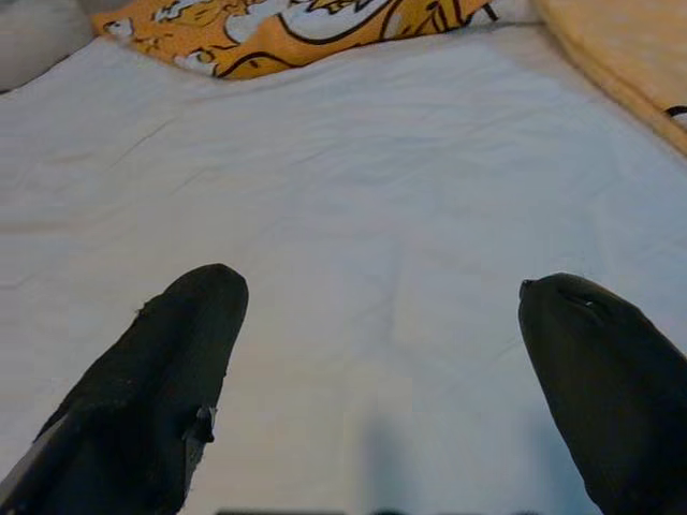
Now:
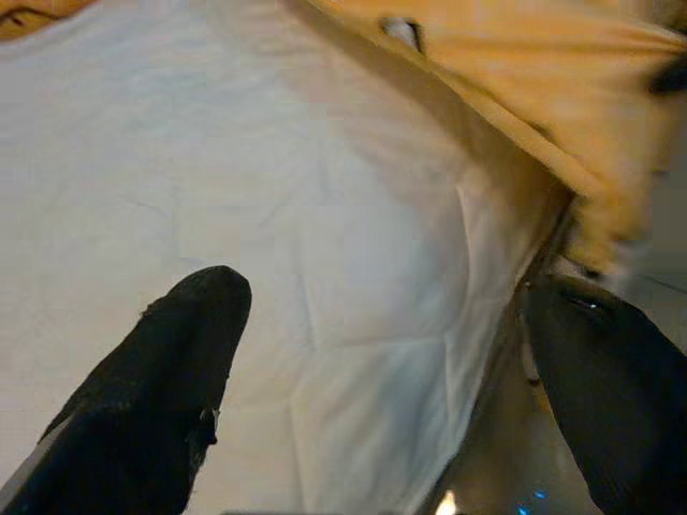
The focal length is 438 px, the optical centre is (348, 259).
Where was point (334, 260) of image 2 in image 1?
hidden
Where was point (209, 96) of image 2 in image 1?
[452, 165]
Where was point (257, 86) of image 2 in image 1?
[513, 165]
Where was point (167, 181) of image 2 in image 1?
[393, 249]
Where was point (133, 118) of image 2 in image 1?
[358, 172]
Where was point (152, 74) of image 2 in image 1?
[385, 132]
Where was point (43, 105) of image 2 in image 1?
[263, 142]
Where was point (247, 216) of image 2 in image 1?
[497, 317]
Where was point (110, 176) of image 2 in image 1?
[324, 227]
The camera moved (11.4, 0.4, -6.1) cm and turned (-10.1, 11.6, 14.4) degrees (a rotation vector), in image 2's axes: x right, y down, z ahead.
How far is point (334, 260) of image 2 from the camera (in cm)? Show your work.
Match in image 1: hidden, so can't triangulate
Estimated depth ≈ 31.4 cm
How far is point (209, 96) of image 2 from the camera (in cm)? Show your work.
Match in image 1: (452, 165)
Lens distortion: small
Corrected for the turn = (452, 165) rotated by (10.1, -11.6, -14.4) degrees = (328, 71)
Parallax in x = 328 - 209 = 119 px
Pixels from centre = 328 - 348 = -20 px
Depth = (focal length × move right - pixels from centre × move ahead) / parallax = (438 × 11.4 - (-20) × (-6.1)) / 119 = (4993.2 - 122) / 119 = 4871.2 / 119 = 40.9 cm
